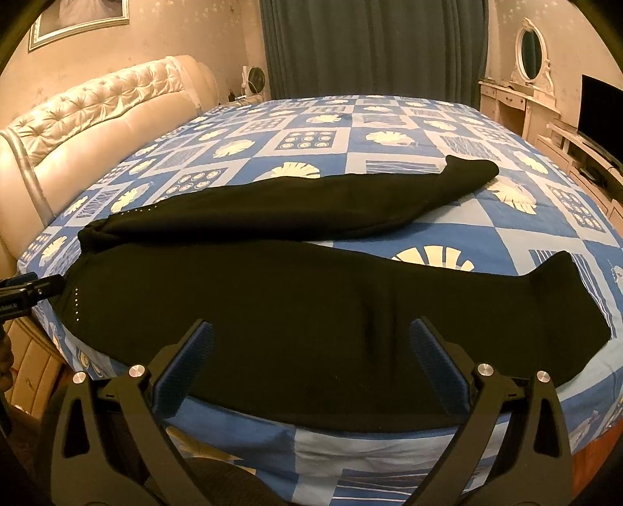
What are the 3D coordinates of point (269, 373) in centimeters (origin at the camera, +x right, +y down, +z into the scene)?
(-3.3, 9.5, 16.6)

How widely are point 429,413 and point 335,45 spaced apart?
3.177 m

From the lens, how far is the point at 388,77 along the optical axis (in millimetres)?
2189

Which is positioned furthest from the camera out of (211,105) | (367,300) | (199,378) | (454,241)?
(211,105)

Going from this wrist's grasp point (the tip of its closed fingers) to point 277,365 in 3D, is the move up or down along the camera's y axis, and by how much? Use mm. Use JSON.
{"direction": "down", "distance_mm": 53}

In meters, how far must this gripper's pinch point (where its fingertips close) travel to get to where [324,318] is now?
0.074

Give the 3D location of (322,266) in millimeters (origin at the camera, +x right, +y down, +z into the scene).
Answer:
(11, 16, 245)

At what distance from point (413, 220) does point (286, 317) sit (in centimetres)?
19.5

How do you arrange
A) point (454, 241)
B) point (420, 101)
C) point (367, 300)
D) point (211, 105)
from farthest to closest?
point (211, 105), point (420, 101), point (454, 241), point (367, 300)

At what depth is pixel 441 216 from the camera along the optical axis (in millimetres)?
294

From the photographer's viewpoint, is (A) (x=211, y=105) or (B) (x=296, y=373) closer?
(B) (x=296, y=373)

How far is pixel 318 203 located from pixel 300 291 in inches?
5.30

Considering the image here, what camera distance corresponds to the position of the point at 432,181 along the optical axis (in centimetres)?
33.8

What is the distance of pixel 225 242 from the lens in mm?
291

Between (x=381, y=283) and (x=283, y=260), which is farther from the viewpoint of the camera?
(x=283, y=260)

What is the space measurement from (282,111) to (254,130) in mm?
393

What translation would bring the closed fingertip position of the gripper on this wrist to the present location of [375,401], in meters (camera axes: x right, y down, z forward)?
(0.044, 0.069, 0.011)

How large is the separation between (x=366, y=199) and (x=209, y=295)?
0.230 metres

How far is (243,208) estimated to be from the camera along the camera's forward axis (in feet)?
1.019

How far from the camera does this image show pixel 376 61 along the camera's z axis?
6.845 feet

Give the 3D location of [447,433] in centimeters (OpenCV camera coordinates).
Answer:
(9.7, 13.1, 11.2)

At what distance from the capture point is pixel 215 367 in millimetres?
171

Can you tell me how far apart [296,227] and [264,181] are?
138 mm

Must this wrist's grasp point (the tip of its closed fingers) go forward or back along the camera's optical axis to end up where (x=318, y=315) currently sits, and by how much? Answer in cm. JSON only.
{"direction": "forward", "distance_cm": 7.3}

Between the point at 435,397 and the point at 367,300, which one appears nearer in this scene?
the point at 435,397

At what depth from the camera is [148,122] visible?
39.18 inches

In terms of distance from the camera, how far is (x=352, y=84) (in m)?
2.340
